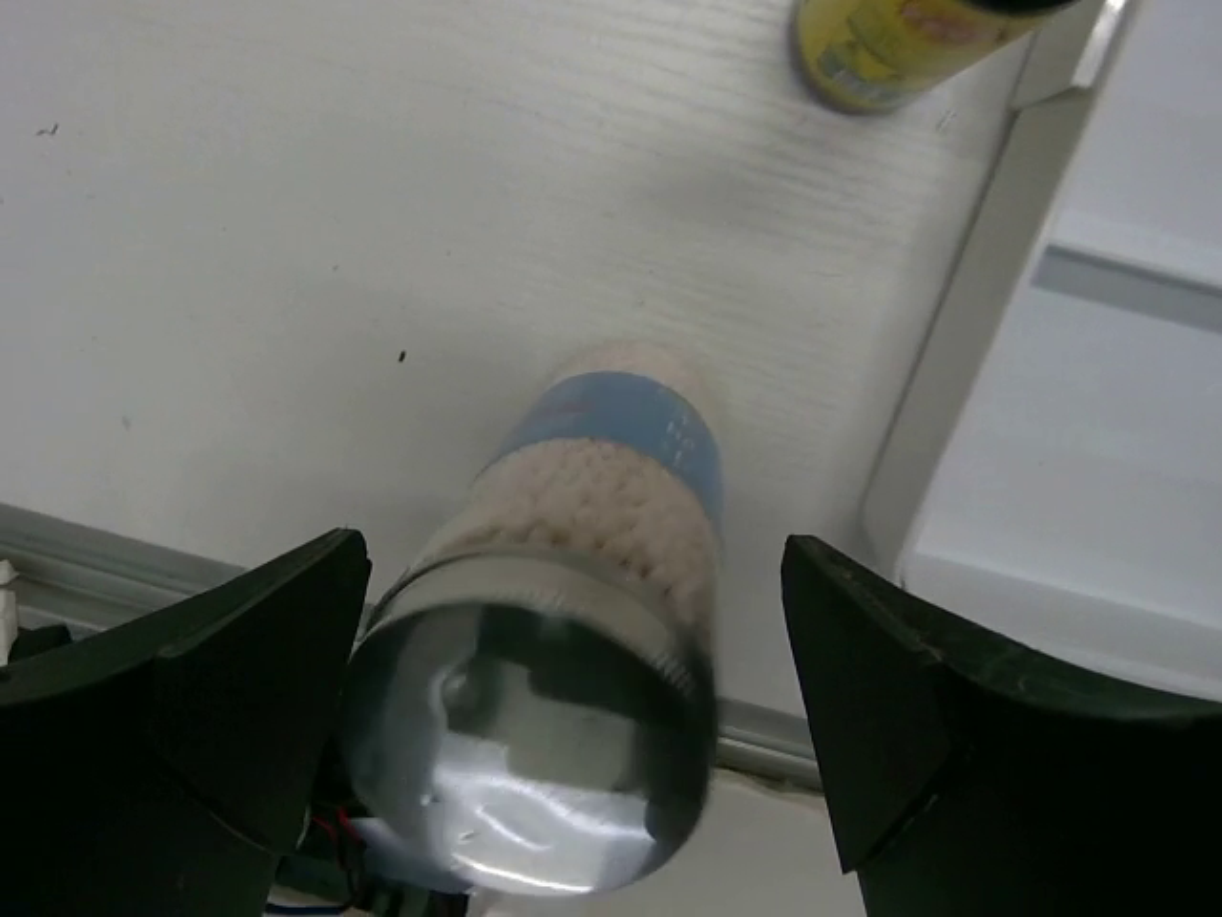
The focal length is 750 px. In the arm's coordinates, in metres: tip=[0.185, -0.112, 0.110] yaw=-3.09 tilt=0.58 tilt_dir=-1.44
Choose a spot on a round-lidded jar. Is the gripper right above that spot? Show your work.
Round-lidded jar: at (531, 702)
Spot straight below the gripper: (569, 550)
Error right in the image: about 0.000 m
Error up in the image: about -0.001 m
Image right, in the arm's axes = (cos(yaw), sin(yaw)) = (cos(-3.09), sin(-3.09)) = (-0.999, -0.052)
Image up, in the arm's axes = (-sin(yaw), cos(yaw)) = (0.052, -0.999)
Move = error right * image right + error up * image up = 0.000 * (-0.999, -0.052) + (-0.001) * (0.052, -0.999) = (0.000, 0.001) m
New position = tip + move = (0.185, -0.112) + (0.000, 0.001) = (0.185, -0.111) m
Length of the move = sqrt(0.000^2 + 0.001^2) = 0.001 m
Lined up (within 0.02 m)? 0.001 < 0.02, so yes
